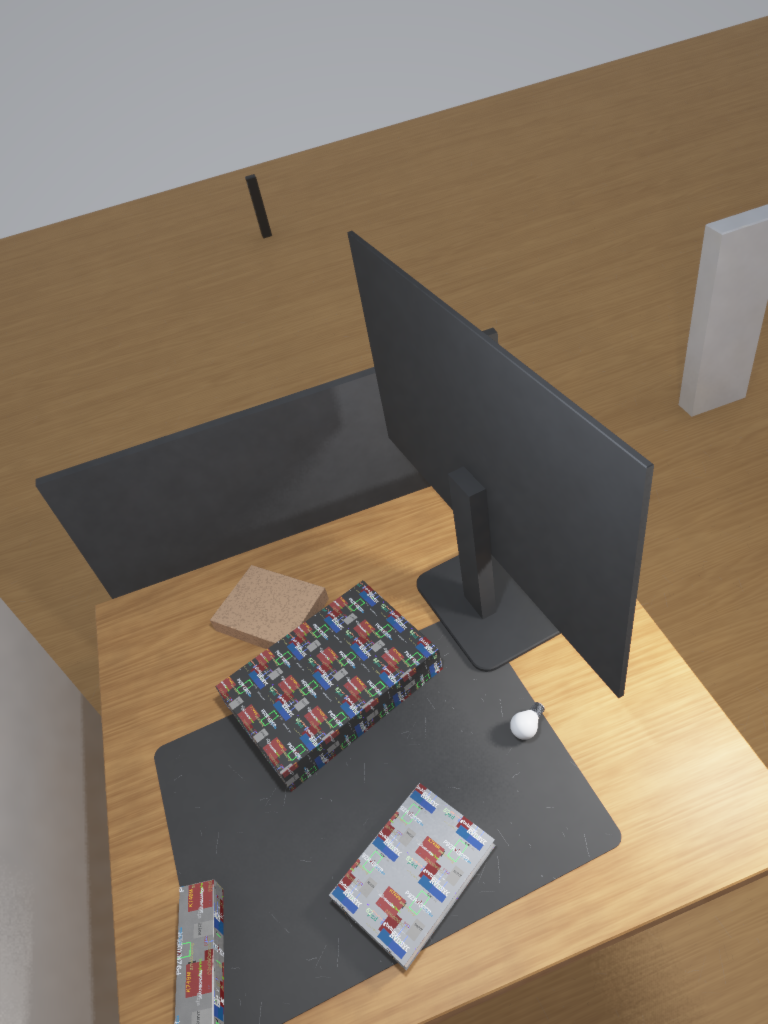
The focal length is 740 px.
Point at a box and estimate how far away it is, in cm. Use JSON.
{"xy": [267, 607], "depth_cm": 121.9}
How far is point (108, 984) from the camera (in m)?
1.157
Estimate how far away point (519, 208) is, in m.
3.779
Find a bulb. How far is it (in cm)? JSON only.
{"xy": [526, 722], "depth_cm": 99.9}
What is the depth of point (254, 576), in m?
1.272
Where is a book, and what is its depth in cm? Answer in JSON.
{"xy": [412, 874], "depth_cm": 90.2}
